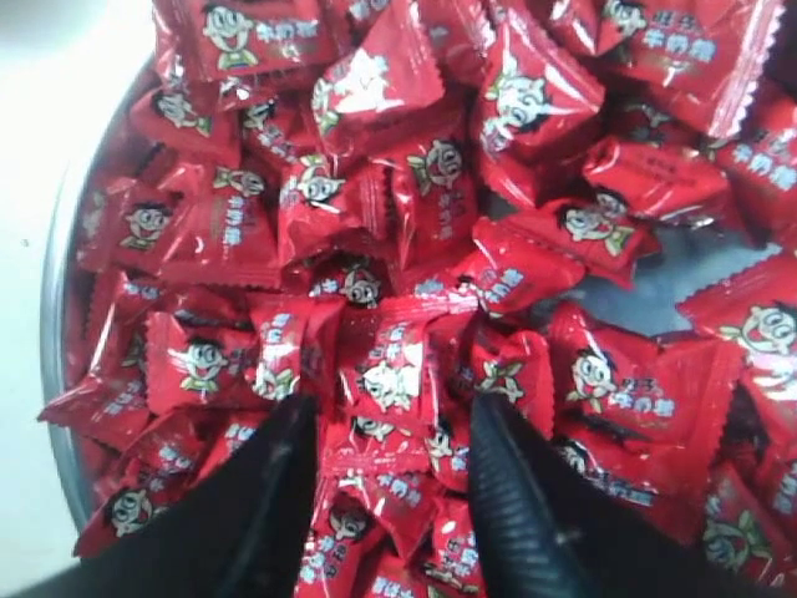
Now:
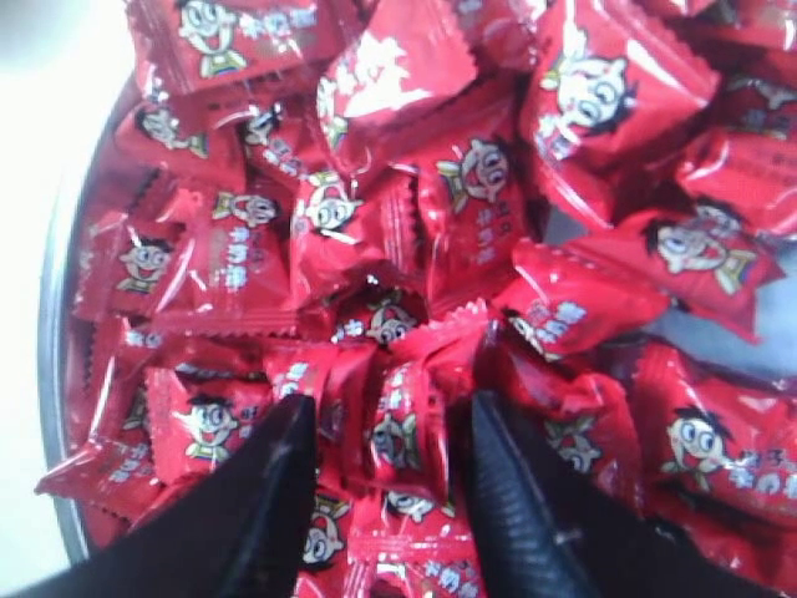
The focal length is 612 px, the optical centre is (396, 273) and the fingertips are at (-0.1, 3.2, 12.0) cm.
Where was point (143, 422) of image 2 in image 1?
[139, 361]
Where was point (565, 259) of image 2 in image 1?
[512, 235]
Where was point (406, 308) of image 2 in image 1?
[373, 271]
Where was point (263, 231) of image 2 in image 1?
[255, 201]
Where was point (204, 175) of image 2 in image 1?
[205, 151]
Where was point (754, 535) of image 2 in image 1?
[631, 445]
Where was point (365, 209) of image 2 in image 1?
[347, 187]
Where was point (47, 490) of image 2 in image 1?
[46, 419]
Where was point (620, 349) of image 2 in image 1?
[539, 303]
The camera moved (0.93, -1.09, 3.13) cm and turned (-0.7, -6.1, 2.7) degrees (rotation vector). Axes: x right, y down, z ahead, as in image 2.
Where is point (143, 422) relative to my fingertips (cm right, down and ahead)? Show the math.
Match in image 1: (139, 361)
Lens distortion: small
With the camera's turn undone = (139, 361) rotated by (0.7, 6.1, -2.7) degrees = (217, 360)
Shift in x = 217 − 143 = 74 px
Pixels from centre = 217 − 396 = -179 px
Depth = (focal length × move right − pixels from centre × move ahead) ÷ shift = (612 × 0.93 − (-179) × 3.13) ÷ 74 = (569.16 − (-560.27)) ÷ 74 = 1129.43 ÷ 74 = 15.3 cm
Right of the camera = (x − centre x) × depth ÷ focal length = (143 − 396) × 15.3 ÷ 612 = -6.3 cm
Down from the camera = (y − centre y) × depth ÷ focal length = (422 − 273) × 15.3 ÷ 612 = 3.7 cm
Offset = (right, down, depth) − fingertips = (-6.3, 3.7, 15.3) − (-0.1, 3.2, 12.0) = (-6.2, 0.5, 3.3) cm
Between the fingers? no
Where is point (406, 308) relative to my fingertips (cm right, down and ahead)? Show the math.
Match in image 1: (373, 271)
Lens distortion: small
With the camera's turn undone = (373, 271) rotated by (0.7, 6.1, -2.7) degrees = (438, 263)
Shift in y = 263 − 308 = -45 px
Pixels from centre = 263 − 273 = -10 px
Depth = (focal length × move down − pixels from centre × move ahead) ÷ shift = (612 × (-1.09) − (-10) × 3.13) ÷ (-45) = (-667.08 − (-31.3)) ÷ (-45) = -635.78 ÷ (-45) = 14.1 cm
Right of the camera = (x − centre x) × depth ÷ focal length = (406 − 396) × 14.1 ÷ 612 = 0.2 cm
Down from the camera = (y − centre y) × depth ÷ focal length = (308 − 273) × 14.1 ÷ 612 = 0.8 cm
Offset = (right, down, depth) − fingertips = (0.2, 0.8, 14.1) − (-0.1, 3.2, 12.0) = (0.3, -2.4, 2.1) cm
Between the fingers? no
